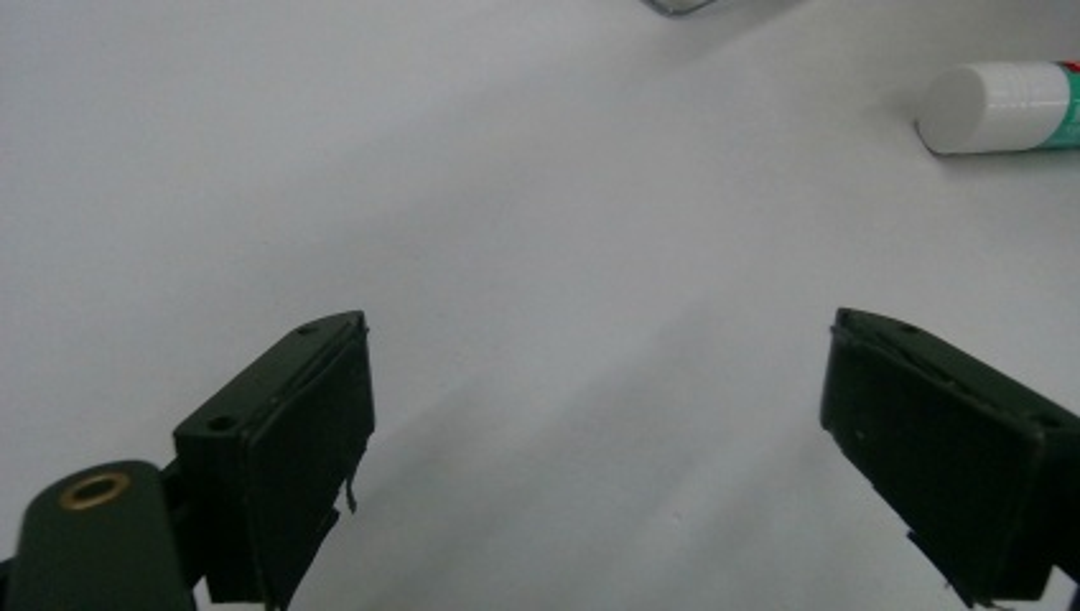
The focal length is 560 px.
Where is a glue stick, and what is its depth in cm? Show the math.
Location: (999, 108)
Edge pixels: (997, 63), (1000, 150)
Apparent span = √((1000 − 997)² + (150 − 63)²) = 87 px
Physical span ≈ 2.5 cm
Distance from the camera = focal length × physical span / apparent span = 560 × 2.5 / 87 = 16.1 cm
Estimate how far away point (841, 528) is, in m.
0.114
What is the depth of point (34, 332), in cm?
12.8
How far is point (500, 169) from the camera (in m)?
0.161
